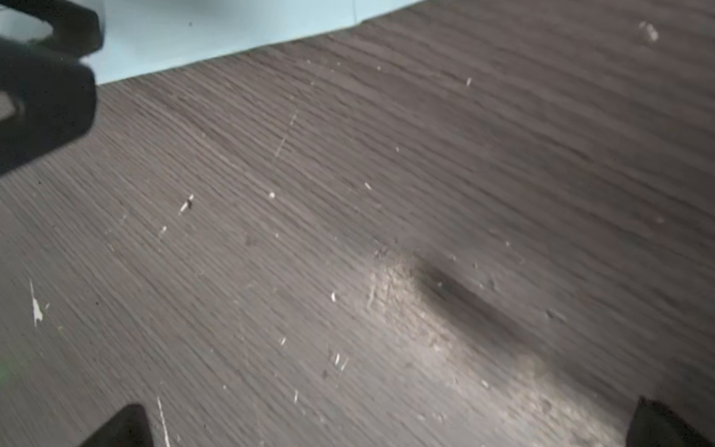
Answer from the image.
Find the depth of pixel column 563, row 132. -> 10.5 cm.
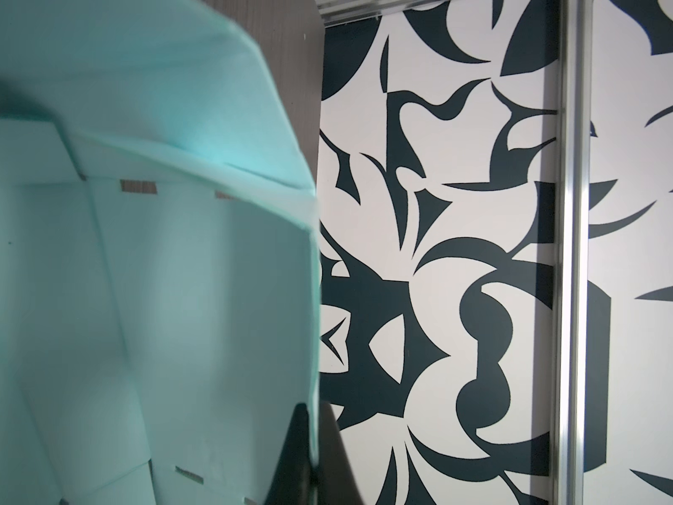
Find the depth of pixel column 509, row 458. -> 48.1 cm.
